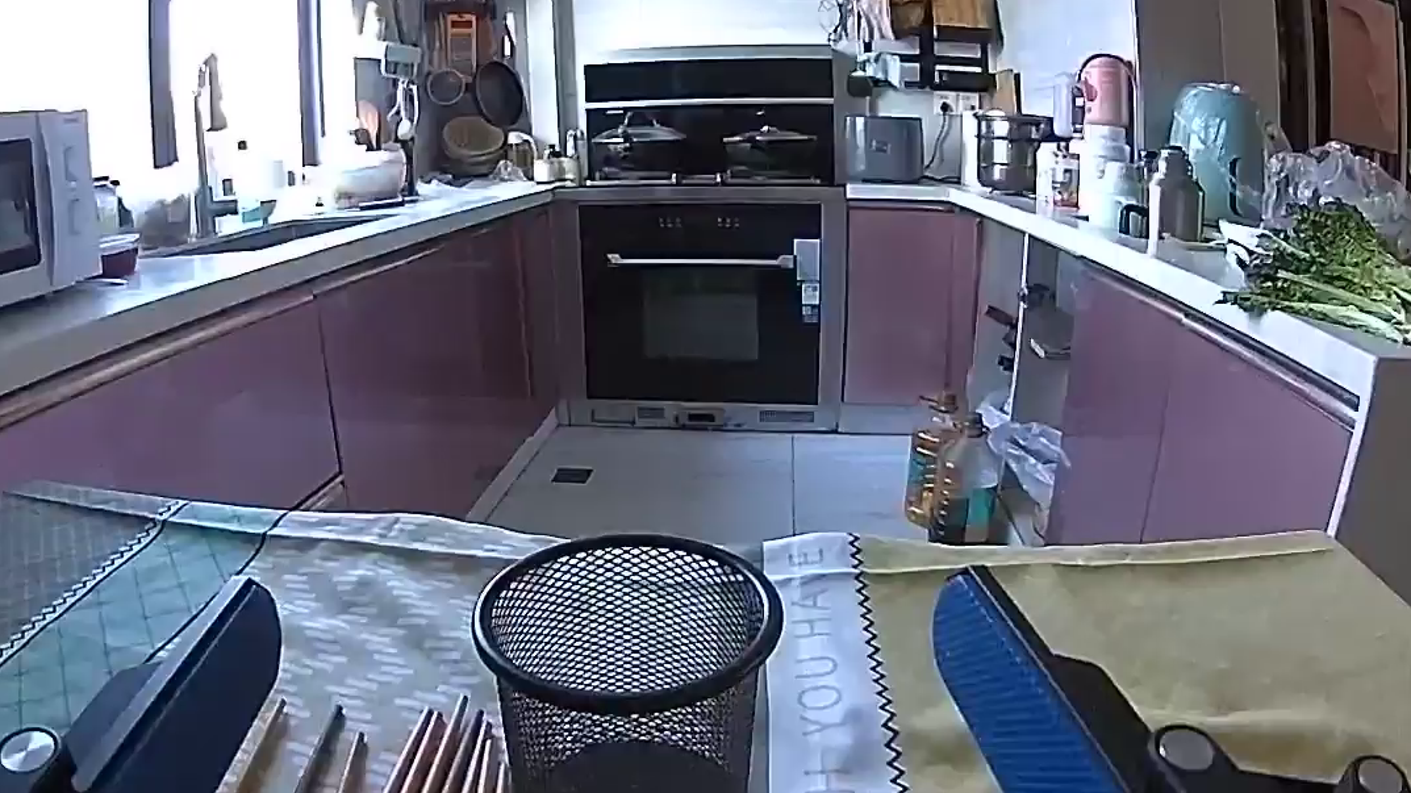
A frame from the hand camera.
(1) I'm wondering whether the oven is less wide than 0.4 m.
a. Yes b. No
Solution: b
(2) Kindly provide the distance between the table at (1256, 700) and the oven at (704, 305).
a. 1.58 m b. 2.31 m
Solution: b
